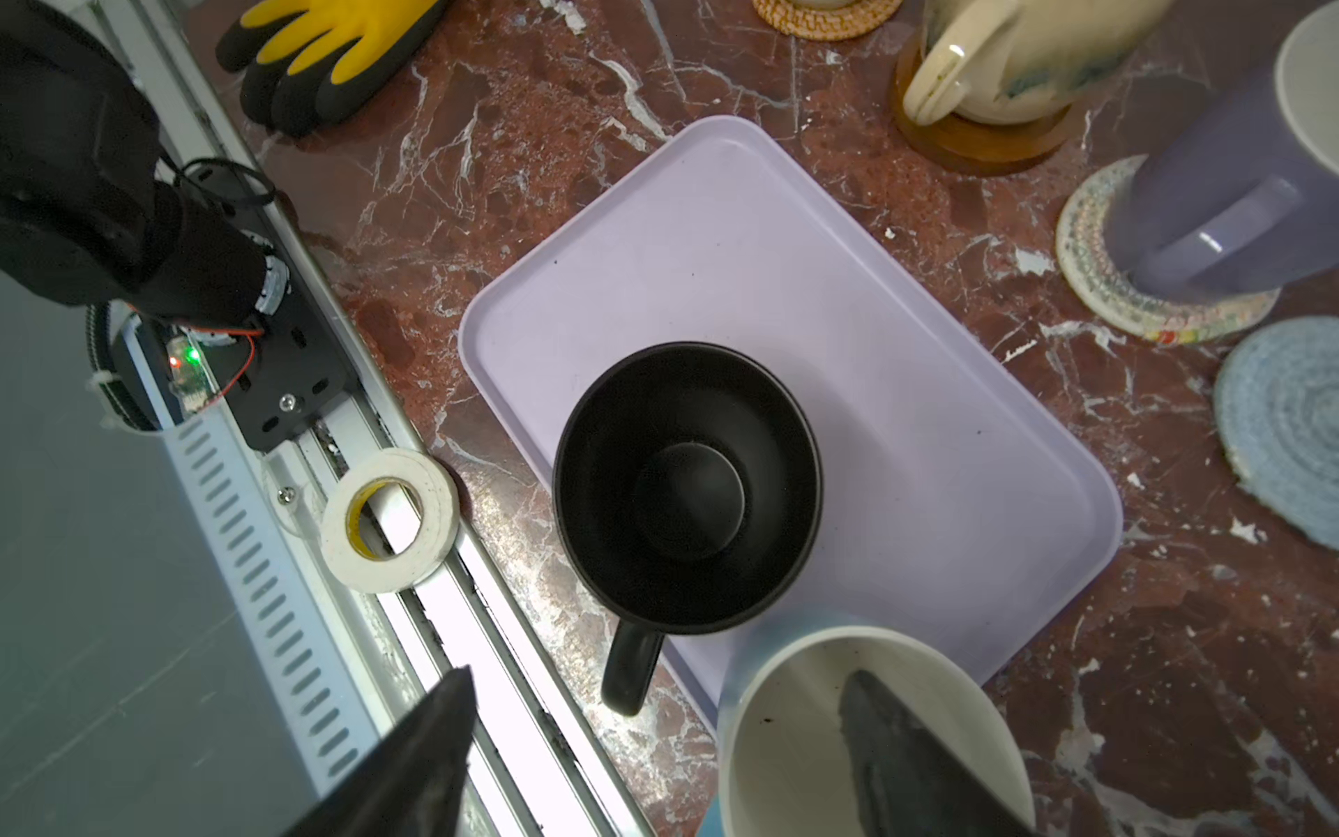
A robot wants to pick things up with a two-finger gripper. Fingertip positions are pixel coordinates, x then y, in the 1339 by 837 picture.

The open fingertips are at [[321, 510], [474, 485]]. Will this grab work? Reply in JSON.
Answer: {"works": true}

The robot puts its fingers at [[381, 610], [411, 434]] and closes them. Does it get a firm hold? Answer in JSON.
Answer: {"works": true}

